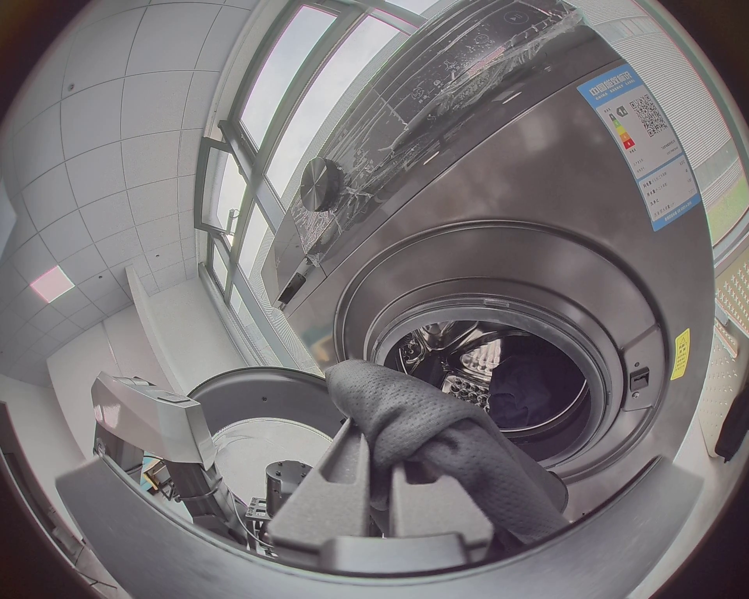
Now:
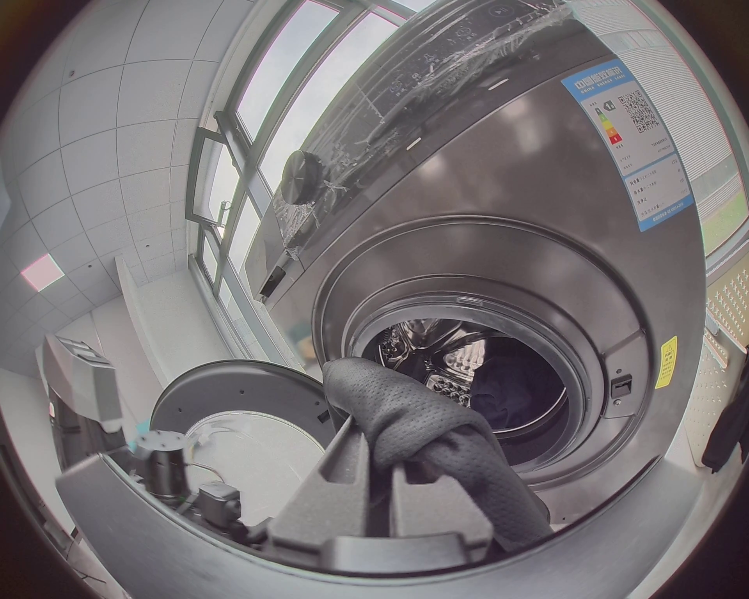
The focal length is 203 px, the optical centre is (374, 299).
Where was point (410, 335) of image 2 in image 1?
[426, 336]
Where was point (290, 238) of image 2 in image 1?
[311, 245]
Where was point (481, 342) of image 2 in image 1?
[497, 341]
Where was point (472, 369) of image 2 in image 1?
[489, 368]
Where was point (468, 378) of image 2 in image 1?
[485, 378]
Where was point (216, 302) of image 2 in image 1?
[227, 308]
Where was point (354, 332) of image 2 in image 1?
[378, 337]
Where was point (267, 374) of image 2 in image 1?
[290, 381]
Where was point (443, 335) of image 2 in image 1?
[459, 336]
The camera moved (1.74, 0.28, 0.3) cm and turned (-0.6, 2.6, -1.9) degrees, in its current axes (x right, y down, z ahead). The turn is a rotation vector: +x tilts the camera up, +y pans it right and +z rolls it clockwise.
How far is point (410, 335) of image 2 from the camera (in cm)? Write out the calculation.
Same point in image 1: (426, 336)
Lens distortion: small
With the camera's turn undone = (426, 336) rotated by (0.6, -2.6, 1.9) degrees = (415, 335)
Parallax in x = 415 − 410 = 5 px, too small to triangulate
Estimated depth ≈ 60.4 cm
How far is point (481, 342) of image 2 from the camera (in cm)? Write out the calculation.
Same point in image 1: (497, 341)
Lens distortion: too large to triangulate
Estimated depth ≈ 47.0 cm
